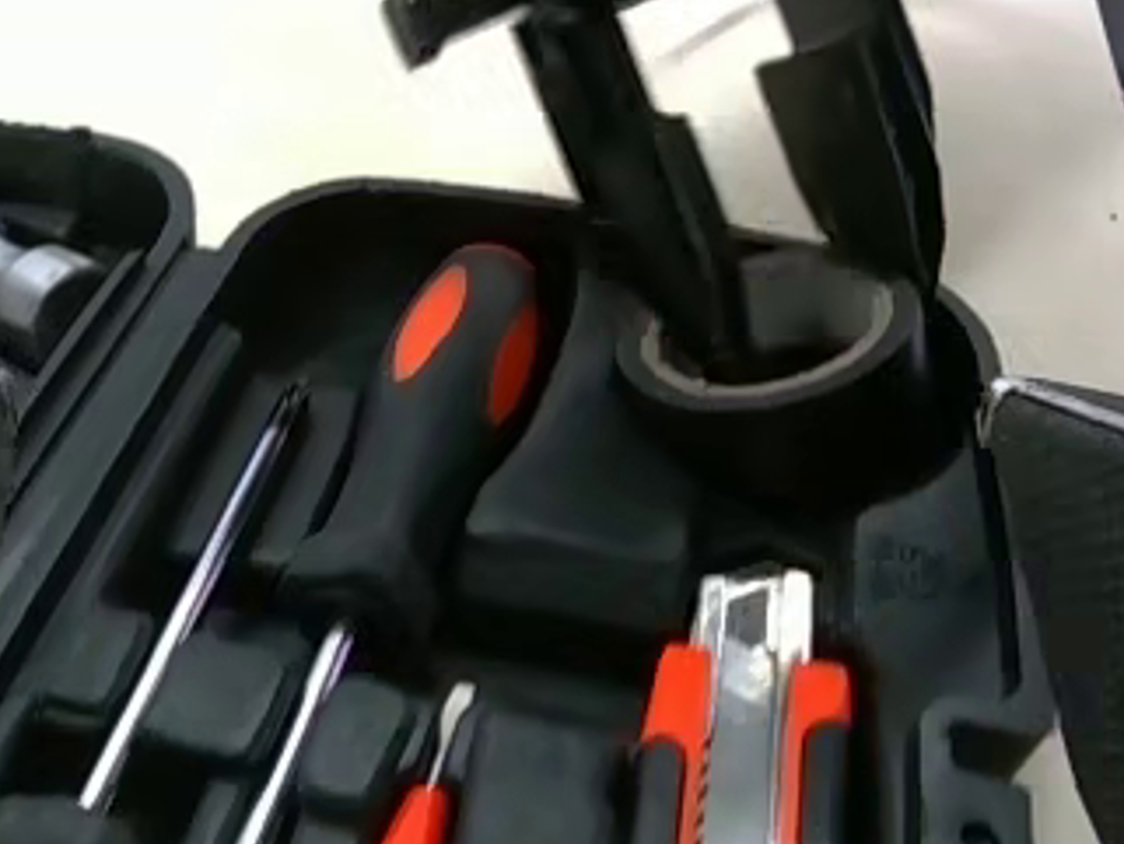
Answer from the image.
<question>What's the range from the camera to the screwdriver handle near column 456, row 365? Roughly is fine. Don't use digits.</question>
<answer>Twenty-three centimetres</answer>
